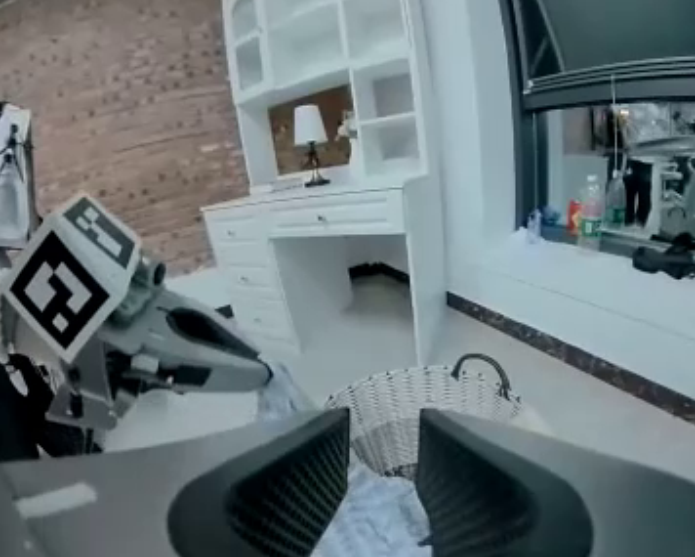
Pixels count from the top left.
Straight-line distance, point (449, 372) to point (504, 47)?
Options: 283.8 cm | 136.7 cm
136.7 cm
what is distance of point (492, 397) to the camera
Options: 19.5 cm | 50.5 cm | 31.4 cm | 81.3 cm
50.5 cm
What is the Euclidean distance between point (492, 397) and point (479, 389)?
Options: 1.7 cm | 3.3 cm | 6.4 cm | 12.3 cm
3.3 cm
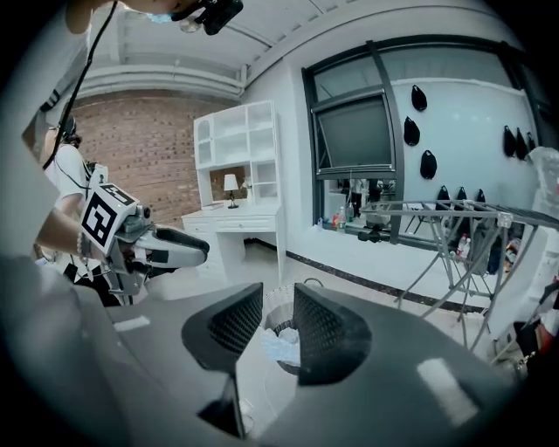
Straight-line distance, point (185, 289) to point (251, 242)?
Options: 127.6 cm | 54.0 cm | 83.0 cm | 196.1 cm
127.6 cm
what is distance of point (310, 236) to the camera
Options: 92.8 cm | 57.4 cm | 242.1 cm | 149.9 cm
149.9 cm
What is the Euclidean distance between point (266, 174) and point (360, 138)?
Options: 74.1 cm | 113.2 cm | 173.1 cm
113.2 cm
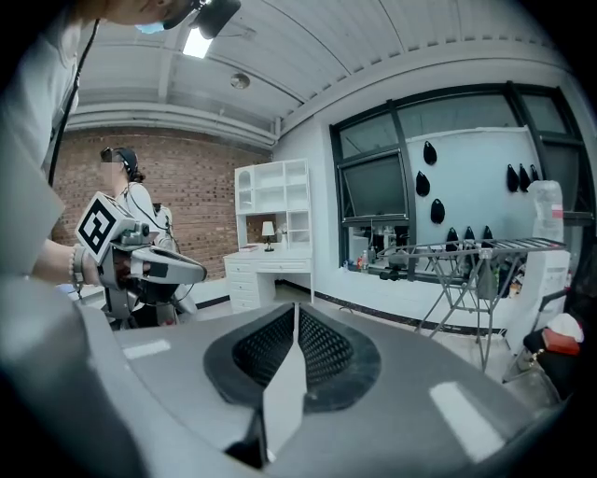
Straight-line distance, point (252, 186) to point (290, 115)?
Options: 66.6 cm | 139.4 cm | 31.8 cm
139.4 cm
what is distance of point (247, 230) to the camera
Options: 209.7 cm | 98.5 cm | 46.3 cm | 21.7 cm
209.7 cm
What is the Euclidean distance between point (374, 180) and point (381, 251)?
Options: 91.4 cm | 236.3 cm | 147.0 cm | 56.9 cm
91.4 cm
